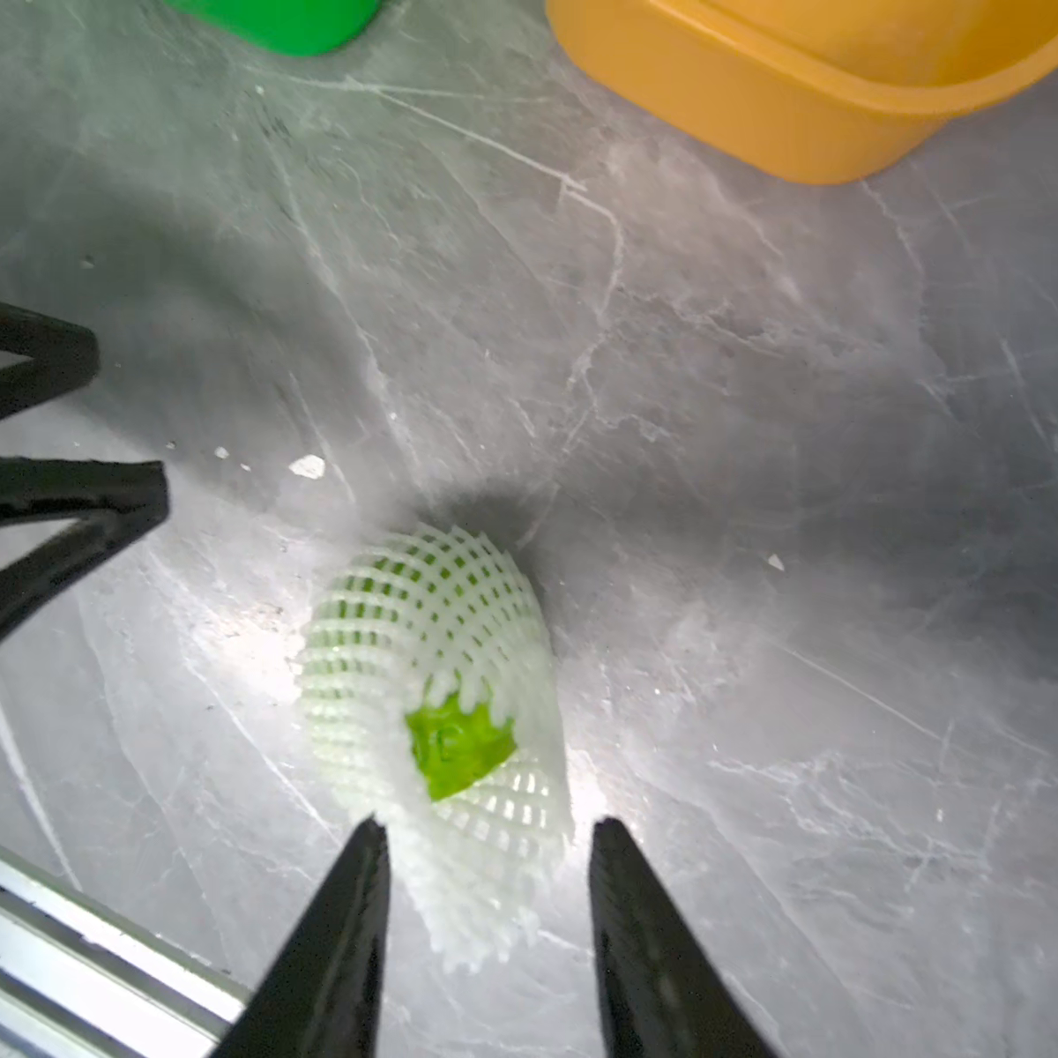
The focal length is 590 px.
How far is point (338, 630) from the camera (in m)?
0.17
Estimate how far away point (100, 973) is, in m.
0.24
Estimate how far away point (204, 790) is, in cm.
23.8
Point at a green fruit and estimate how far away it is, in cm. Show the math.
Pixel: (460, 743)
Endpoints: (416, 759), (512, 720)
Span in the image = √((512 - 416)² + (759 - 720)²) = 104 px
Real span ≈ 3.0 cm
Depth = focal length × real span / span in the image = 590 × 3.0 / 104 = 17.0 cm
